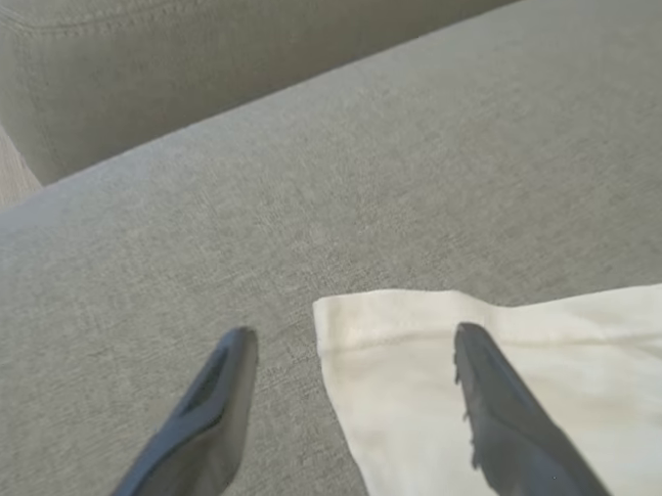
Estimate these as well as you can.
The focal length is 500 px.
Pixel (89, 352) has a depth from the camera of 15.9 centimetres.
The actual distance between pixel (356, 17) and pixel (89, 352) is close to 28.2 centimetres.
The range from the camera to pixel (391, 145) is 19.3 centimetres.
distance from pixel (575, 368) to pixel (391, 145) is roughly 10.2 centimetres
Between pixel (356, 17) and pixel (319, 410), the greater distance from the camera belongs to pixel (356, 17).
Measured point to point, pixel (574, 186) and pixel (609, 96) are 4.9 centimetres apart.
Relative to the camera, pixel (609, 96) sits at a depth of 19.6 centimetres.
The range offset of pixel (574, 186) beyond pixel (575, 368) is 3.3 centimetres.
